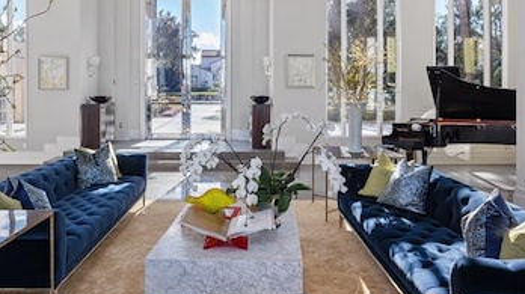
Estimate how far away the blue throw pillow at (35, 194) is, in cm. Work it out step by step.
Endpoints: (18, 180), (52, 209)
Real size ≈ 30.9 cm
Size in the image = √((52 − 18)² + (209 − 180)²) = 45 px
Focal length ≈ 490 px
Depth = focal length × real size ÷ size in the image = 490 × 30.9 ÷ 45 = 336.5 cm
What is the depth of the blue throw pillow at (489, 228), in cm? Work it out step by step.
Endpoints: (494, 190), (494, 259)
Real size ≈ 36.1 cm
Size in the image = 259 − 190 = 69 px
Depth = focal length × real size ÷ size in the image = 490 × 36.1 ÷ 69 = 256.4 cm
